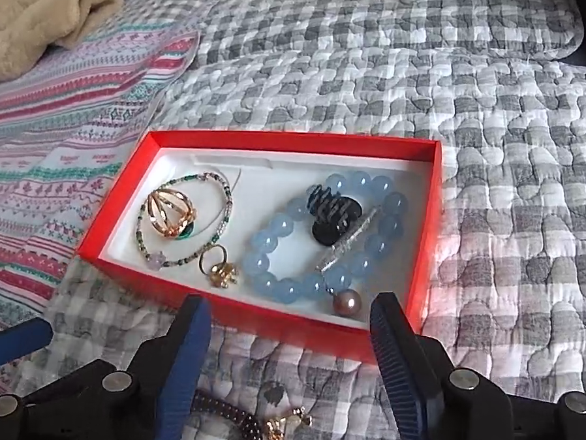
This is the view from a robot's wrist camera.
Query: When the black hair clip is moved to the red box at (108, 231), does it go right or left in the photo?
Result: Left.
Query: To bring the small gold earring to the red box at (108, 231), is the motion to the right or to the left in the image?
Result: Left.
Query: with the small gold earring as reference, is the beige throw up or down in the image
Result: Up.
Query: With respect to the beige throw, is the red box at (108, 231) on the right or the left as seen in the photo?
Result: Right.
Query: Robot gripper fingers open to 1.1 cm: is the black hair clip too wide to fit between them? Answer yes or no.
Result: Yes.
Query: Looking at the small gold earring, would the beige throw have to come closer to the camera or go farther from it to end up there?
Result: Closer.
Query: If the beige throw stays put, does the red box at (108, 231) need a nudge closer to the camera or farther from the camera to meet it?
Result: Farther.
